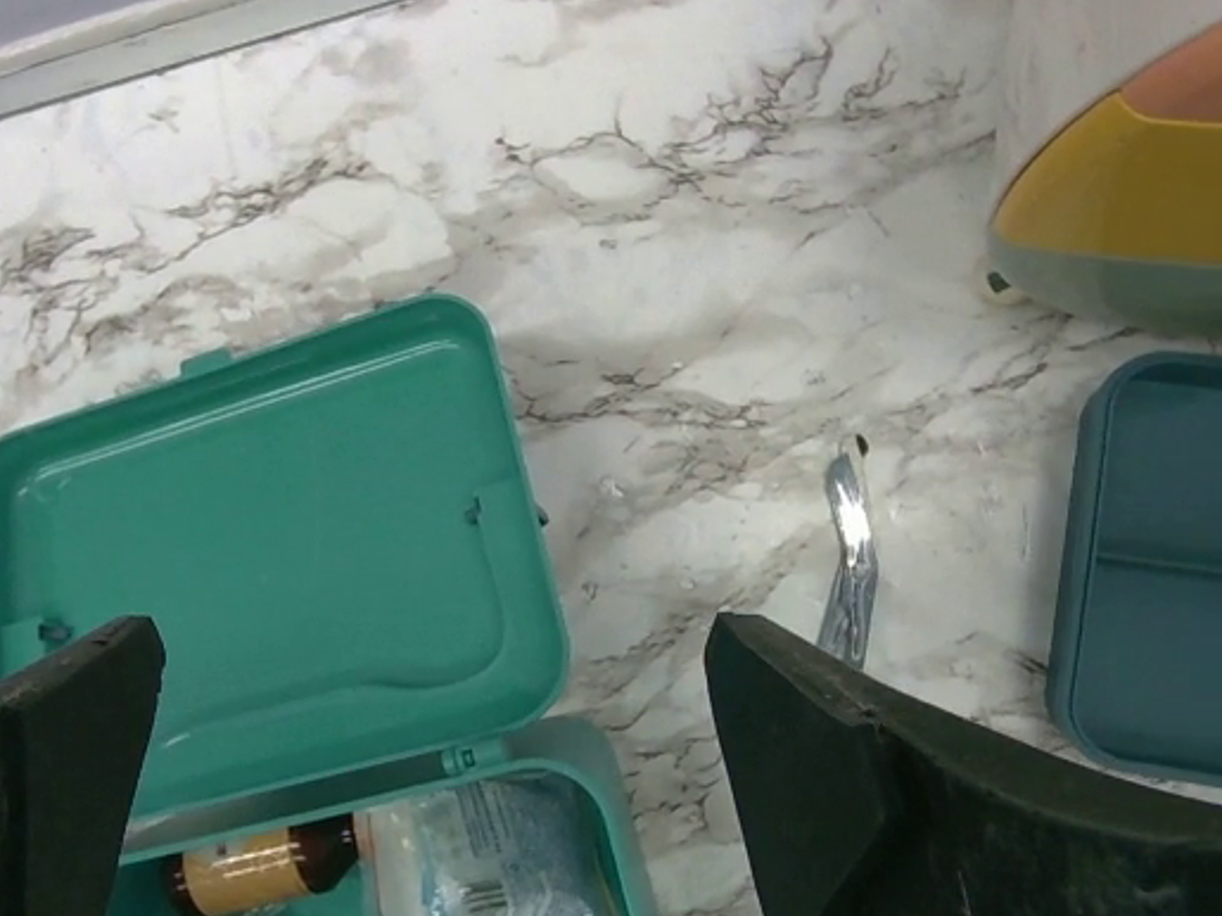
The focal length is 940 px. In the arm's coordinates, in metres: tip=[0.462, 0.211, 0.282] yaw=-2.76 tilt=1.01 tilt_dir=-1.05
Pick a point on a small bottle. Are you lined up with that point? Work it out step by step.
Small bottle: pixel (293, 862)
Where the gripper would land, going straight down: (545, 625)
Error right in the picture ≈ -0.110 m
Error up in the picture ≈ -0.095 m
Picture right, in the arm's axes = (cos(yaw), sin(yaw)) = (cos(-2.76), sin(-2.76)) = (-0.928, -0.372)
Picture up, in the arm's axes = (-sin(yaw), cos(yaw)) = (0.372, -0.928)
Move = error right × picture right + error up × picture up = -0.110 × (-0.928, -0.372) + (-0.095) × (0.372, -0.928) = (0.067, 0.129) m
Goal = tip + move = (0.462, 0.211) + (0.067, 0.129) = (0.529, 0.340) m
Length of the move = √(0.067² + 0.129²) = 0.145 m
Lined up (within 0.02 m)? 0.145 ≥ 0.02, so no
